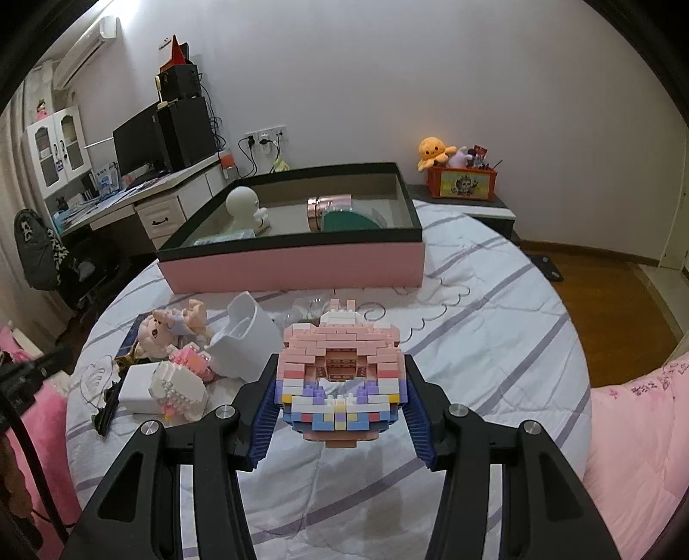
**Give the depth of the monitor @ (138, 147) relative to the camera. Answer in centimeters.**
106.0 cm

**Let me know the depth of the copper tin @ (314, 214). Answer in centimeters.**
27.8 cm

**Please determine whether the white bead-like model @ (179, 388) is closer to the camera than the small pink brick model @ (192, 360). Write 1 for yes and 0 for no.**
1

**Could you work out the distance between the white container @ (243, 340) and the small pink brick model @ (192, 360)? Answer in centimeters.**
5.1 cm

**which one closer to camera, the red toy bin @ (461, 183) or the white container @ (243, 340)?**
the white container

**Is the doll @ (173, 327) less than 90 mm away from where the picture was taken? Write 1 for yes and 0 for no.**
0

